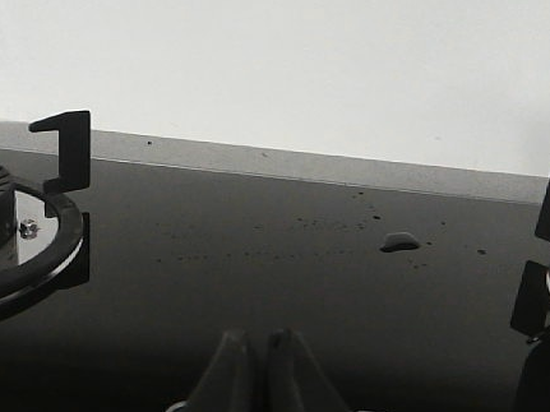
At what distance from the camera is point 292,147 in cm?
57.5

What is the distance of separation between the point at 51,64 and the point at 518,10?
397mm

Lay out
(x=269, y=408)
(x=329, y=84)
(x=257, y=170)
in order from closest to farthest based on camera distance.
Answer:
(x=269, y=408)
(x=257, y=170)
(x=329, y=84)

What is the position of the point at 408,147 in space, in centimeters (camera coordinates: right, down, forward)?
(12.2, -5.3, 57.3)

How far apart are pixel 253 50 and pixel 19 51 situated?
20.1 cm

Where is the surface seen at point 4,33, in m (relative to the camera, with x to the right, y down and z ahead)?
(-0.231, -0.147, 0.535)

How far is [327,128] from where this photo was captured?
1.862 feet

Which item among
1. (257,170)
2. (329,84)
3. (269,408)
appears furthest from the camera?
(329,84)

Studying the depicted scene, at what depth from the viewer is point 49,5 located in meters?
0.525

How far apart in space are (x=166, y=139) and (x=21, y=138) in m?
0.122

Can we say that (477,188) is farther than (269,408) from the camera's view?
Yes

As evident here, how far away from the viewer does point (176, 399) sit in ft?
0.811

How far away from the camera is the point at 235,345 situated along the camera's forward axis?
107 millimetres

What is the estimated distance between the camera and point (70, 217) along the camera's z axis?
0.373 meters

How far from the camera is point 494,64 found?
1.780 feet

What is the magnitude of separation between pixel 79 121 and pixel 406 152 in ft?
1.001

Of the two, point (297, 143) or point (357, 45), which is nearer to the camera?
point (357, 45)

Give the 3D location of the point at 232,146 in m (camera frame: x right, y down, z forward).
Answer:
(-0.038, -0.055, 0.572)

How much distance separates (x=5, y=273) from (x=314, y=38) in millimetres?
333

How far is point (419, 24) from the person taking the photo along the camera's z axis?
531 millimetres

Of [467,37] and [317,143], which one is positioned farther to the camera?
[317,143]

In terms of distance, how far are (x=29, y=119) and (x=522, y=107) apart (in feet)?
1.435

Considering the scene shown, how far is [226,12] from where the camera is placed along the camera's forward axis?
1.728ft
